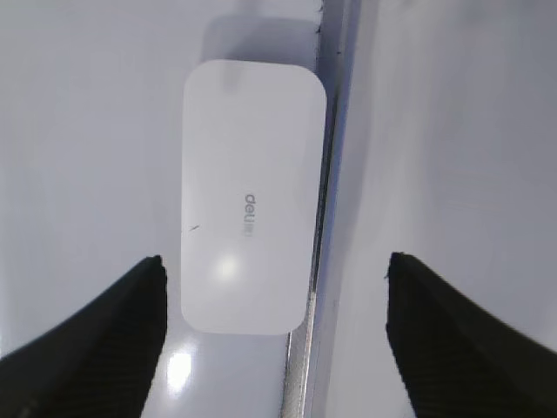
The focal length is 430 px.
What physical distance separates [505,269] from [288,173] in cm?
14.4

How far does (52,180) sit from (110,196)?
0.030 m

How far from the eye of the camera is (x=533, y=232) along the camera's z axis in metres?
0.244

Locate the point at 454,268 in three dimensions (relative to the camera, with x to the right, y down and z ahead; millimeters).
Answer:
(101, 44, 248)

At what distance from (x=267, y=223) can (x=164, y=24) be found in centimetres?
10.7

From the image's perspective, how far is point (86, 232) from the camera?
23.2 cm

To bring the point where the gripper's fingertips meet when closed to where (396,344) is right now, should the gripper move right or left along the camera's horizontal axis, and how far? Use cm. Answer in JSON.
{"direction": "right", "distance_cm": 3.2}

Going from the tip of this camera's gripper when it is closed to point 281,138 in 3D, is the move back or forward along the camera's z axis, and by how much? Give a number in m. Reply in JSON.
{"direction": "forward", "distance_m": 0.079}

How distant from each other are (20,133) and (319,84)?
0.151 m

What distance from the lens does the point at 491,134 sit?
8.99 inches

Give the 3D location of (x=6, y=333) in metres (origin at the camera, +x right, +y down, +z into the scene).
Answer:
(-0.157, 0.081, 0.246)

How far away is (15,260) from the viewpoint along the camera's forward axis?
0.234 m

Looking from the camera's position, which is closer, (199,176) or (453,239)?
(199,176)

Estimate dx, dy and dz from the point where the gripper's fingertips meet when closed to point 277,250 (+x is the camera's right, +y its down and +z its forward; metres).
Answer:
(0.000, 0.004, 0.094)

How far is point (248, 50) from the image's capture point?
21.0 centimetres

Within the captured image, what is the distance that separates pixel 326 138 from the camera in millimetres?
224

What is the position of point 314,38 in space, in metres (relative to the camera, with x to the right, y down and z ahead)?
(0.017, -0.075, 0.209)

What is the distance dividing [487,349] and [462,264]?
0.187 m

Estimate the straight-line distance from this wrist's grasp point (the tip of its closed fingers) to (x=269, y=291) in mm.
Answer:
104

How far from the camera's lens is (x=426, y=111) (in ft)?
0.734

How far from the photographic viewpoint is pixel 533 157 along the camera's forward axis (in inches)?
9.16

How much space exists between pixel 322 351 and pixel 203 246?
10.3 cm

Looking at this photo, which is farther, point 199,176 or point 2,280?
point 2,280

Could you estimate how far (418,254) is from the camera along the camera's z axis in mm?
245
